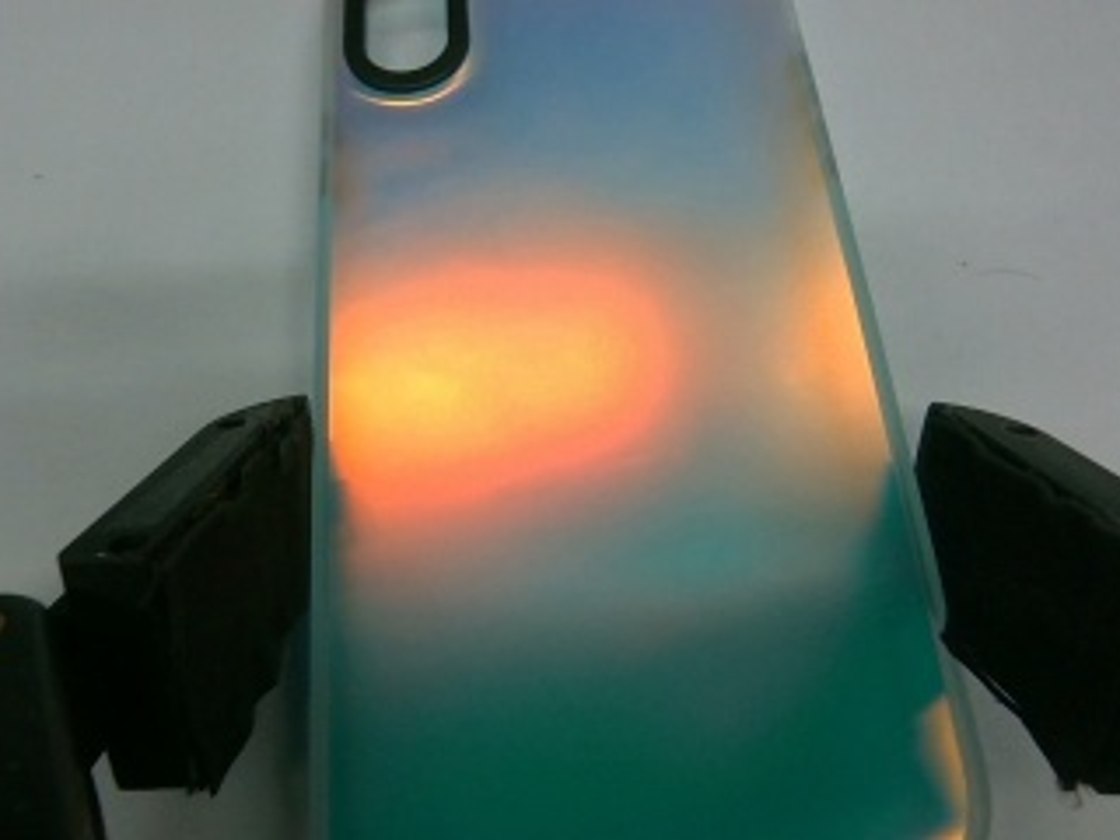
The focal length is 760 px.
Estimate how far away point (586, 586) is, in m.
0.083
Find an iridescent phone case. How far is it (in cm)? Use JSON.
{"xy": [628, 656], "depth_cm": 8.1}
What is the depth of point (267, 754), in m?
0.082
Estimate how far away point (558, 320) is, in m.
0.093
